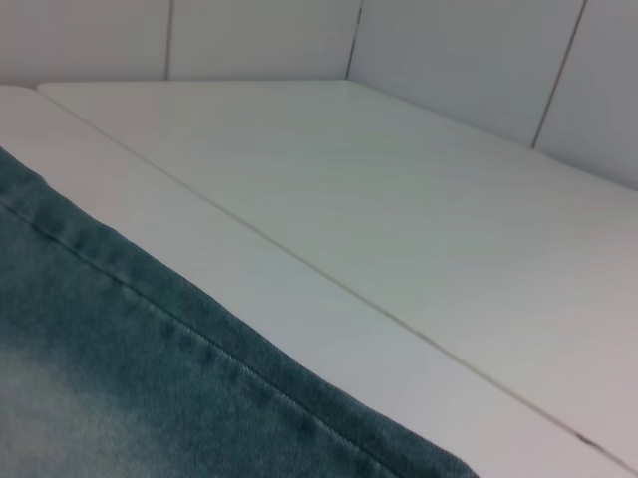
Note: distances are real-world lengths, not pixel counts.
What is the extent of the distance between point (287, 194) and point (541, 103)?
53.5cm

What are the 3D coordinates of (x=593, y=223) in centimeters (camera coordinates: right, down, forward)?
(29.1, -1.9, 66.2)

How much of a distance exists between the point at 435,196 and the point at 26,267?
1.349 feet

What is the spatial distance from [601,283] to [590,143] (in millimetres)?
436

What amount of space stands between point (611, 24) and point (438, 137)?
27.3 cm

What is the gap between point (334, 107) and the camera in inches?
35.50

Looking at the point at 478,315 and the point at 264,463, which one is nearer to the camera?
the point at 264,463

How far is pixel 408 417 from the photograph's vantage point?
303 millimetres

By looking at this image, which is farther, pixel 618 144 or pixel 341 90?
pixel 341 90

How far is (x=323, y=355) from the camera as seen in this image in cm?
33.6

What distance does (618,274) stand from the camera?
544mm

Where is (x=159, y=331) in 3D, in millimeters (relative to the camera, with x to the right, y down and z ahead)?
(-85, 46, 311)

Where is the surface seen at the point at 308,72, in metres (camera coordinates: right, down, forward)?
(-0.028, -0.281, 1.008)

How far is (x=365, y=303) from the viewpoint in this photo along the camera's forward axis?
0.399 meters

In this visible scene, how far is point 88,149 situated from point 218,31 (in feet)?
1.123

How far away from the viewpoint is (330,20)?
996mm

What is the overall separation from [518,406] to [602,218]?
428 mm

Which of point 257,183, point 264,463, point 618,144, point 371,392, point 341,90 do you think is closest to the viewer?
point 264,463

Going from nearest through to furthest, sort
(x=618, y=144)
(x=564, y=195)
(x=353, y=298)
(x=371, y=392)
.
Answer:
(x=371, y=392) → (x=353, y=298) → (x=564, y=195) → (x=618, y=144)

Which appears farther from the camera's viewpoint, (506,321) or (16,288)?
(506,321)

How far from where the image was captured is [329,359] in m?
0.333

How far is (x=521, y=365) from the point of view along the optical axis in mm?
370

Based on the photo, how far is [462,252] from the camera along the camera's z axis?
1.676 ft
